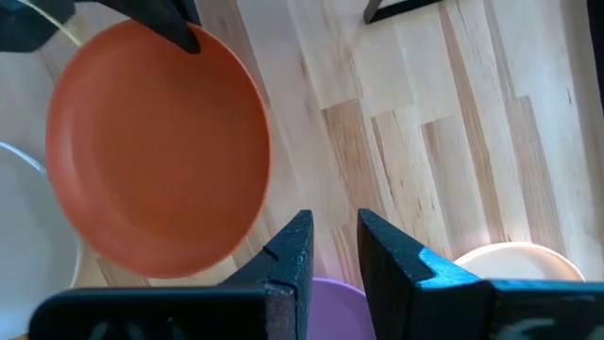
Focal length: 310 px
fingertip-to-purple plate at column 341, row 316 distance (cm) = 26.5
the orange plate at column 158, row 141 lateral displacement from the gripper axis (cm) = left by 13.7
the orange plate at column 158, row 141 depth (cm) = 25.5
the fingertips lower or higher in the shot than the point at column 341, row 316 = higher
